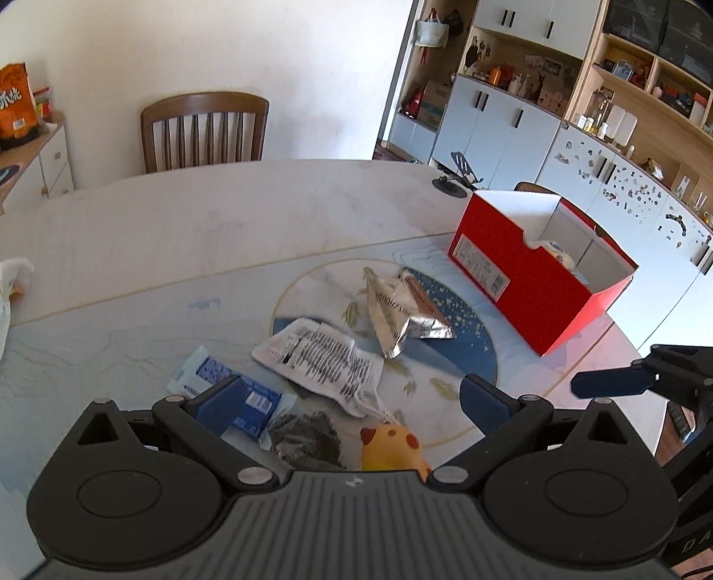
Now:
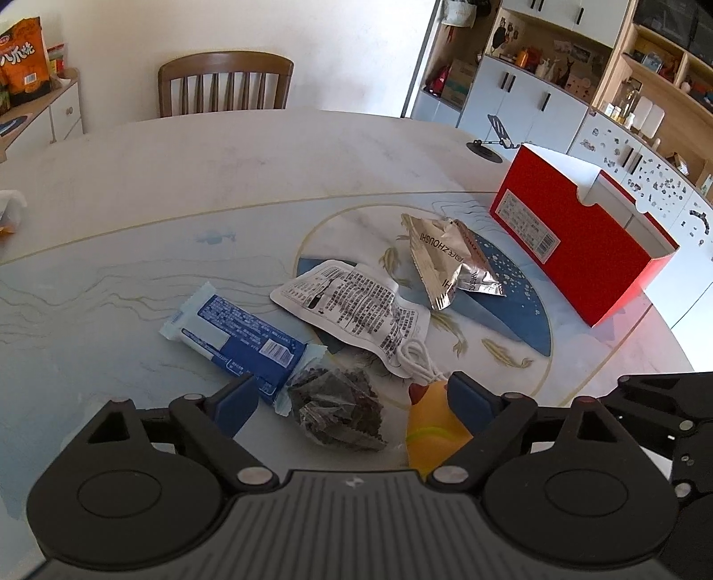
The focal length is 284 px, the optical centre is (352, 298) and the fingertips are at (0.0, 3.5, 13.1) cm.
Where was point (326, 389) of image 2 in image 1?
[296, 430]
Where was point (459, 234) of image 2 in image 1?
[408, 291]
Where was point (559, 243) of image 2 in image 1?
[508, 283]
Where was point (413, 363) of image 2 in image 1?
[367, 405]
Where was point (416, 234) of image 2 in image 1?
[372, 292]
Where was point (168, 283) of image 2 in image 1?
[168, 345]
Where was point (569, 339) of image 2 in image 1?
[517, 370]
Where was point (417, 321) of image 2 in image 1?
[372, 369]
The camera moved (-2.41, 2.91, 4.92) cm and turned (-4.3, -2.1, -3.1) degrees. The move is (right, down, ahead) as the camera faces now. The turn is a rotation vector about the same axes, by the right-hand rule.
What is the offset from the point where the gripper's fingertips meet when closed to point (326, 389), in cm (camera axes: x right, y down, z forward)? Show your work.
Match in image 1: (296, 430)
Lens distortion: too large to triangulate
Depth ~ 14.0 cm
Right of the camera ~ -1.3 cm
Down from the camera ~ 4.7 cm
From the fingertips = (right, down, depth) - fingertips = (-1.3, 4.7, 14.0) - (0.0, 3.5, 13.1) = (-1.3, 1.2, 0.9) cm
Between the fingers? maybe
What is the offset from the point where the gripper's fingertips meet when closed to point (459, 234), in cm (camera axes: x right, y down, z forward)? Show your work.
Match in image 1: (408, 291)
Lens distortion: too large to triangulate
Depth ~ 22.9 cm
Right of the camera ~ 9.2 cm
Down from the camera ~ -5.5 cm
From the fingertips = (right, down, depth) - fingertips = (9.2, -5.5, 22.9) - (0.0, 3.5, 13.1) = (9.2, -9.0, 9.8) cm
Between the fingers? no
